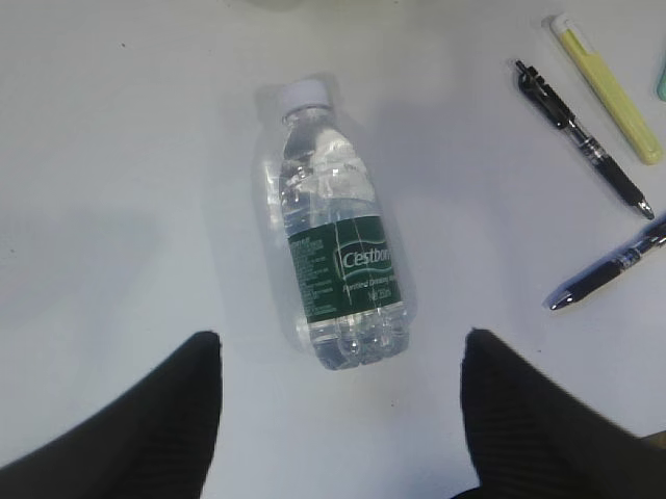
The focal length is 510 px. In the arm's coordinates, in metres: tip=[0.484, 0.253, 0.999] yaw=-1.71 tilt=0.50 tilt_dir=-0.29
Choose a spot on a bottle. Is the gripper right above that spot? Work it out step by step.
Bottle: pixel (333, 234)
Going straight down, the gripper lands at: (311, 325)
Offset right in the picture: about 0.011 m
Offset up in the picture: about 0.052 m
Picture right, in the arm's axes = (cos(yaw), sin(yaw)) = (cos(-1.71), sin(-1.71)) = (-0.139, -0.990)
Picture up, in the arm's axes = (-sin(yaw), cos(yaw)) = (0.990, -0.139)
Move = offset right * picture right + offset up * picture up = 0.011 * (-0.139, -0.990) + 0.052 * (0.990, -0.139) = (0.050, -0.018) m
Goal = tip + move = (0.484, 0.253) + (0.050, -0.018) = (0.534, 0.235) m
Distance to move = sqrt(0.050^2 + (-0.018)^2) = 0.053 m
Lined up (within 0.02 m)? 0.053 >= 0.02, so no
